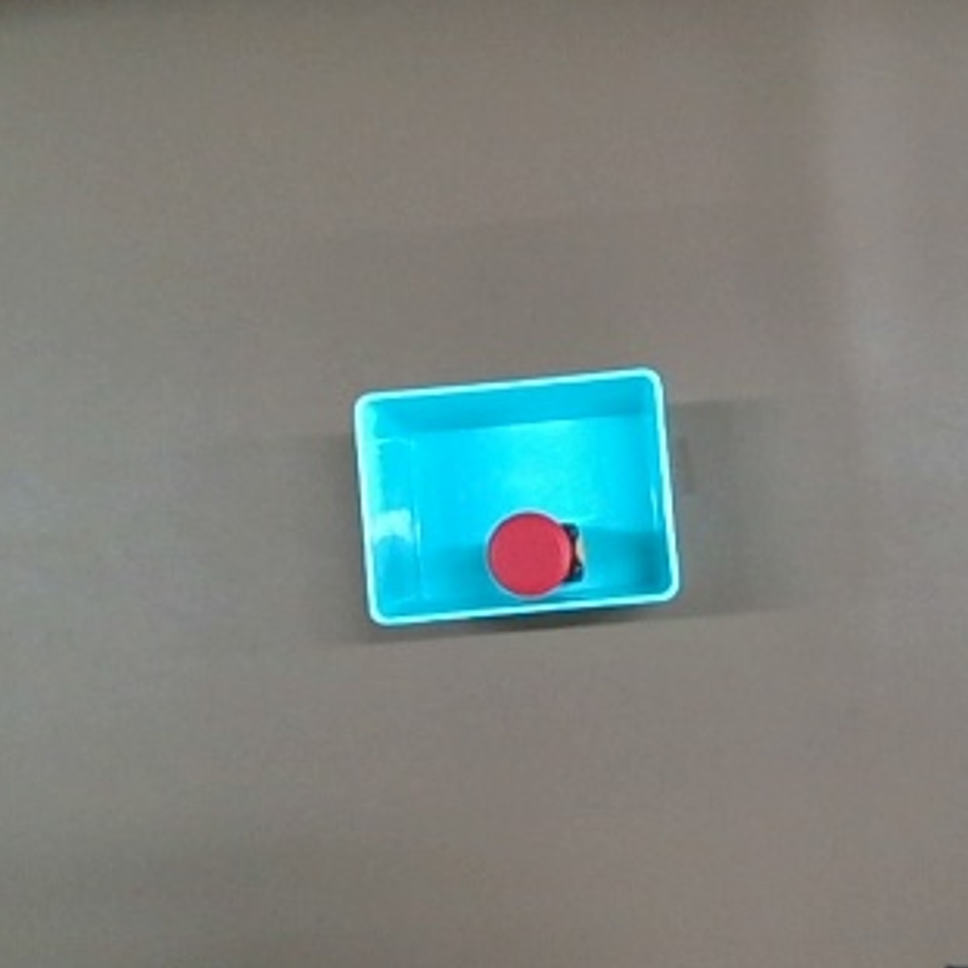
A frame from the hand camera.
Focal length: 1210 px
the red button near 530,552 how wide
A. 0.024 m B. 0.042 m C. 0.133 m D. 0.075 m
B
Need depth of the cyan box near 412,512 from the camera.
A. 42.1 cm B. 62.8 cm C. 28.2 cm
B
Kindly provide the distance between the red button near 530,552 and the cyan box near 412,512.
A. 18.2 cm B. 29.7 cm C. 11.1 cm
C
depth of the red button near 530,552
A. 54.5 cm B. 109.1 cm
A
